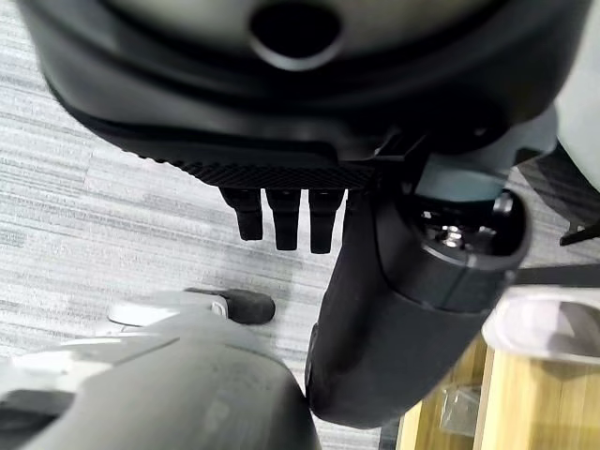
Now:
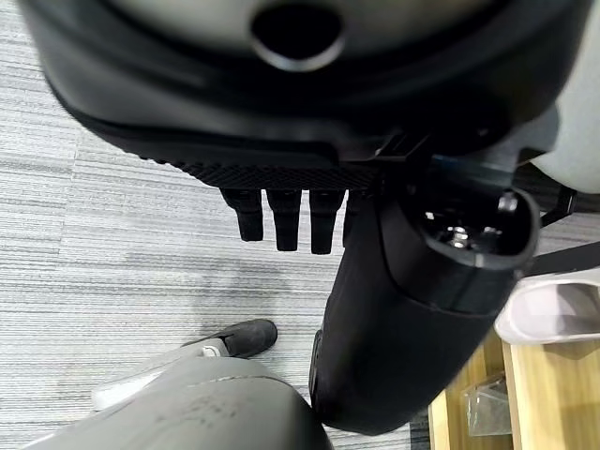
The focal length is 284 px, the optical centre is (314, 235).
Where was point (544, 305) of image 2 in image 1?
[541, 319]
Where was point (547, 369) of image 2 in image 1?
[527, 383]
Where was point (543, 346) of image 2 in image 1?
[530, 360]
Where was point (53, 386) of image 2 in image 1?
[64, 302]
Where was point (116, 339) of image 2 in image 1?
[125, 271]
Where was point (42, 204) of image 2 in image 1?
[74, 134]
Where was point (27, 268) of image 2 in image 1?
[54, 191]
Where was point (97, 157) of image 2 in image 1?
hidden
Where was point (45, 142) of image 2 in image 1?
hidden
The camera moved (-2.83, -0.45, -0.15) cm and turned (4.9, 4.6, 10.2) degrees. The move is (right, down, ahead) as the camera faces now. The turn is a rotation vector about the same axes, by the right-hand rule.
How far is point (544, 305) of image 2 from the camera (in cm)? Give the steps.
Same point in image 1: (541, 319)
Lens distortion: small
With the camera's turn undone = (541, 319) rotated by (-4.9, -4.6, -10.2) degrees = (523, 302)
Disparity in x = 523 - 544 = -21 px
Pixels from centre = 523 - 314 = 209 px
Depth = (focal length × move right - pixels from centre × move ahead) / disparity = (284 × (-2.83) - 209 × (-0.15)) / (-21) = (-803.72 - (-31.35)) / (-21) = -772.37 / (-21) = 36.8 cm
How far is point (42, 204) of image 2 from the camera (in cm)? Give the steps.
Same point in image 1: (74, 134)
Lens distortion: small
With the camera's turn undone = (74, 134) rotated by (-4.9, -4.6, -10.2) degrees = (25, 202)
Disparity in x = 25 - 42 = -17 px
Pixels from centre = 25 - 314 = -289 px
Depth = (focal length × move right - pixels from centre × move ahead) / disparity = (284 × (-2.83) - (-289) × (-0.15)) / (-17) = (-803.72 - 43.35) / (-17) = -847.07 / (-17) = 49.8 cm
